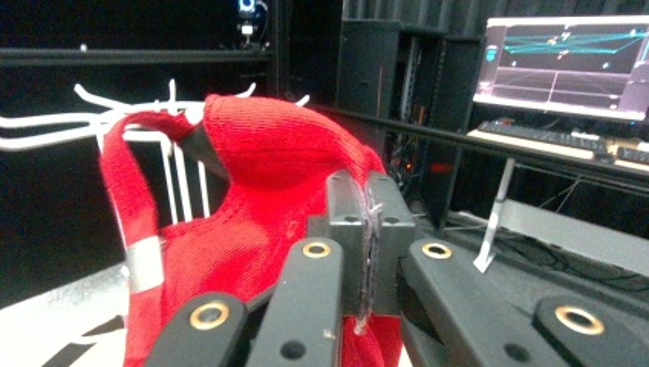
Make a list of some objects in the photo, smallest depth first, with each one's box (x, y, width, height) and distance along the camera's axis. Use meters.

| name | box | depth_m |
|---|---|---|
| computer mouse | [592, 151, 23, 13] | 1.101 |
| keyboard | [615, 147, 34, 24] | 1.109 |
| computer monitor | [473, 15, 176, 106] | 1.269 |
| keyboard | [468, 122, 140, 37] | 1.276 |
| black server cabinet | [335, 20, 109, 134] | 1.520 |

